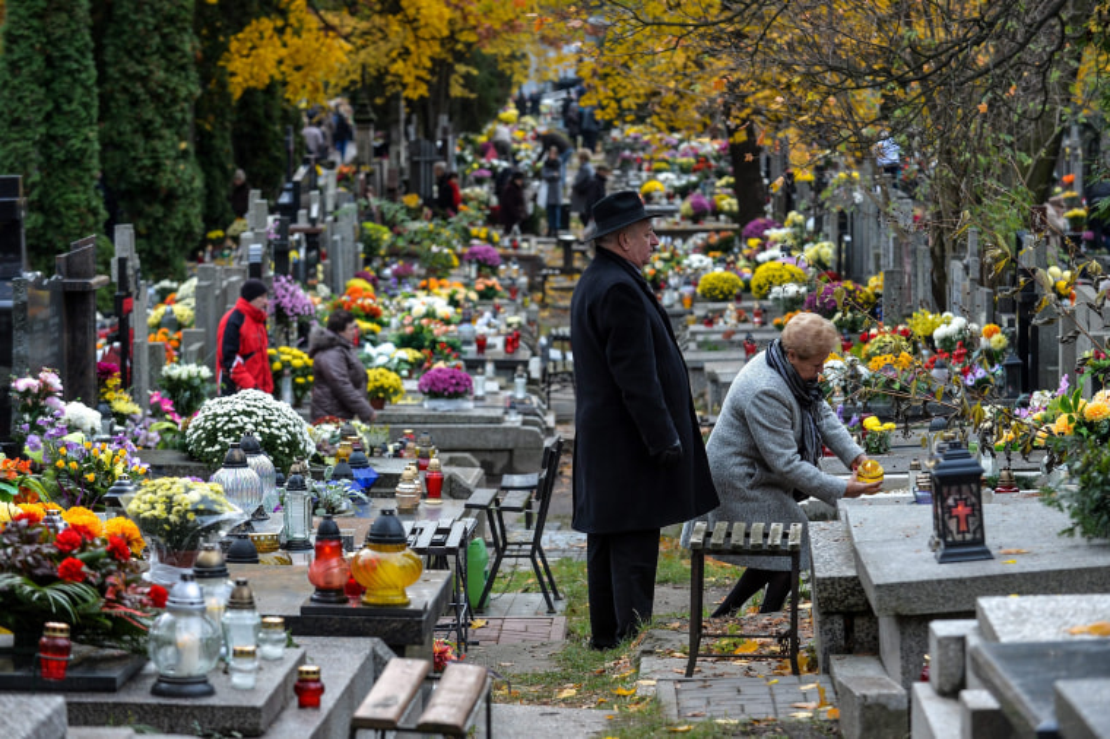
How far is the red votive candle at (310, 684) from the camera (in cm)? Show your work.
Endpoints: (309, 664), (309, 708)
Real span ≈ 14.5 cm
Span in the image = 708 - 664 = 44 px
Focal length ≈ 3550 px
Distance from the camera = focal length × real span / span in the image = 3550 × 14.5 / 44 = 1169.9 cm
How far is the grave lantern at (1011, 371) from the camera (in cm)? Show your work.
Endpoints: (1012, 350), (1011, 398)
Real span ≈ 32.1 cm
Span in the image = √((1012 - 1011)² + (398 - 350)²) = 48 px
Distance from the camera = focal length × real span / span in the image = 3550 × 32.1 / 48 = 2374.1 cm
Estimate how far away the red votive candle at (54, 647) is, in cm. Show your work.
Endpoints: (56, 621), (54, 680)
Real span ≈ 19.0 cm
Span in the image = √((56 - 54)² + (680 - 621)²) = 59 px
Distance from the camera = focal length × real span / span in the image = 3550 × 19.0 / 59 = 1143.2 cm
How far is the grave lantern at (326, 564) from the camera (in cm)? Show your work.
Endpoints: (329, 514), (329, 603)
Real span ≈ 33.5 cm
Span in the image = 603 - 514 = 89 px
Distance from the camera = focal length × real span / span in the image = 3550 × 33.5 / 89 = 1336.2 cm
